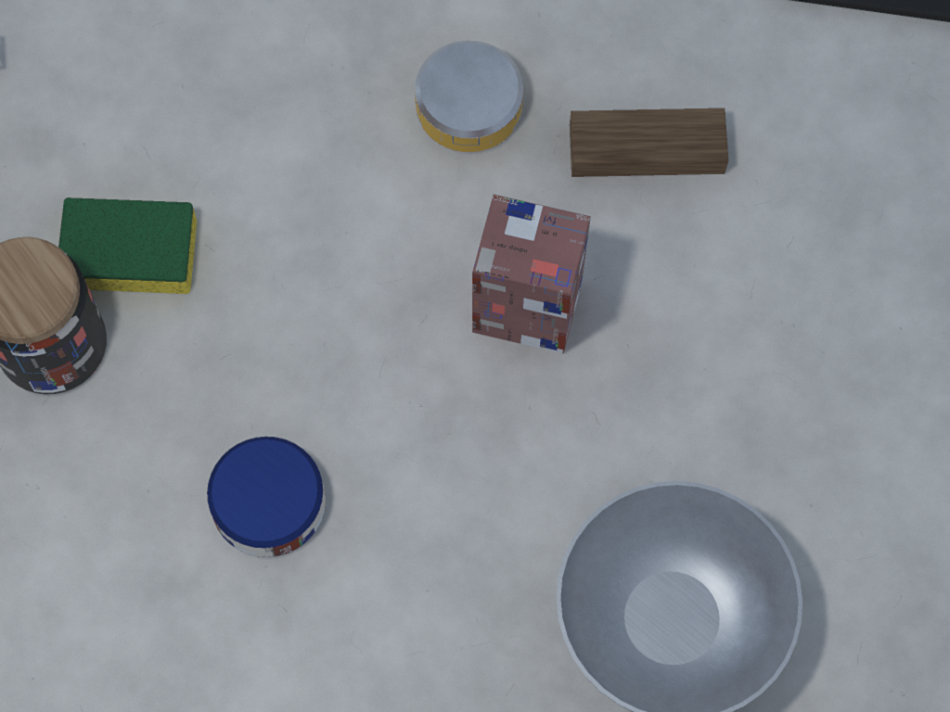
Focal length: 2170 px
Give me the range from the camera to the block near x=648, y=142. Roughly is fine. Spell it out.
one hundred sixty-nine centimetres
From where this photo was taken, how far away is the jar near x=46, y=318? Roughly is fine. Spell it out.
one hundred fifty-four centimetres
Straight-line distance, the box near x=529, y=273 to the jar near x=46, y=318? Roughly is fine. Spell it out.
thirty-four centimetres
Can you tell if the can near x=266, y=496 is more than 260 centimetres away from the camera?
no
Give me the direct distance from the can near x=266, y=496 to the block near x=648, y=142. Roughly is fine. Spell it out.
forty-one centimetres
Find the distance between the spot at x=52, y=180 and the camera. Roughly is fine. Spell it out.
one hundred seventy centimetres
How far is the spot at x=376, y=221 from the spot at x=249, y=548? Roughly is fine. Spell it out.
twenty-eight centimetres
